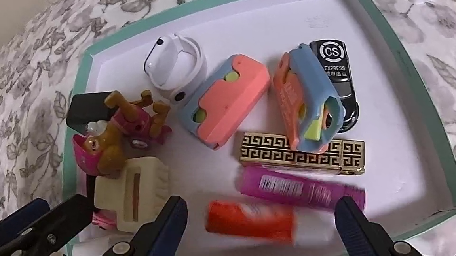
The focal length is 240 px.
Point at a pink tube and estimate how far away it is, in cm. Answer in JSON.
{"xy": [265, 184], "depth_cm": 14.7}
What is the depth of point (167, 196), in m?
0.161
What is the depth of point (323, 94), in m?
0.116
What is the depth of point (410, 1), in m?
0.203
